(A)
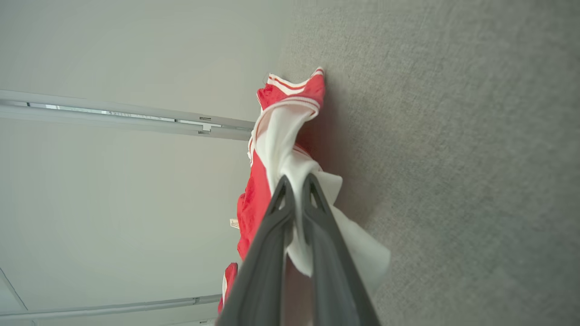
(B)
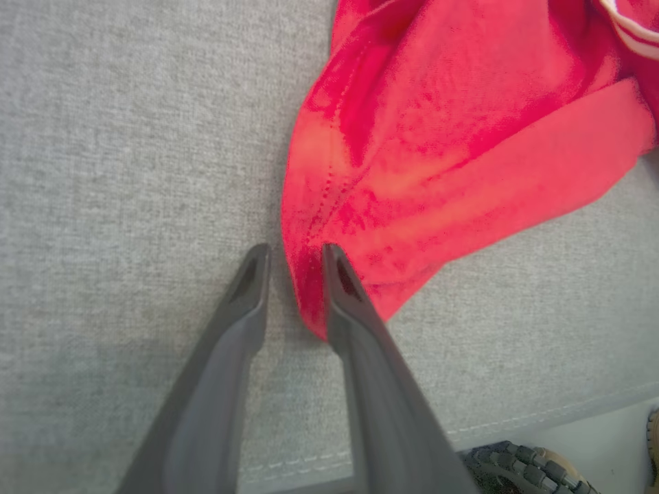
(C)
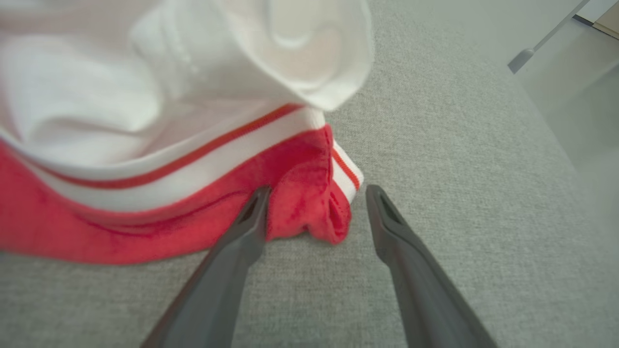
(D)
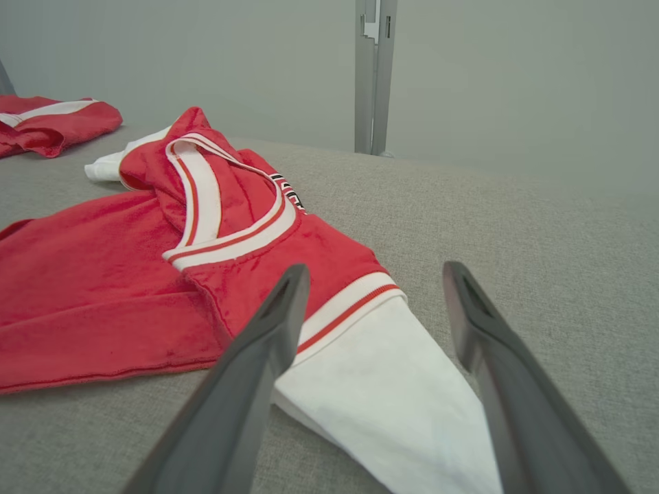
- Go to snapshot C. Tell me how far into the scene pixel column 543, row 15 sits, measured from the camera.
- 59.0 centimeters
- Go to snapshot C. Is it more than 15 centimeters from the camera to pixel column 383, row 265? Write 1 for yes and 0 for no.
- 0
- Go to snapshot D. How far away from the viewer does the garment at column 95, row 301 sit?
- 21.7 centimeters
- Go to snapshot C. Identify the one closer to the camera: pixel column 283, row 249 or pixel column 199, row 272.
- Pixel column 199, row 272
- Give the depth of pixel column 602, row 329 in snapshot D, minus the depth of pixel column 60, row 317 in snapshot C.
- 13.1 centimeters
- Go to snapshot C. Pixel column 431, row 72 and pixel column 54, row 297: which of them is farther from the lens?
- Pixel column 431, row 72
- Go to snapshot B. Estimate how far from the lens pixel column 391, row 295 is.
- 12.0 centimeters
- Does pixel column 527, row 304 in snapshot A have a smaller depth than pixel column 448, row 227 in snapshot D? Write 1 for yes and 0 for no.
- 1
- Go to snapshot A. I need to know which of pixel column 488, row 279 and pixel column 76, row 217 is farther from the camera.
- Pixel column 76, row 217
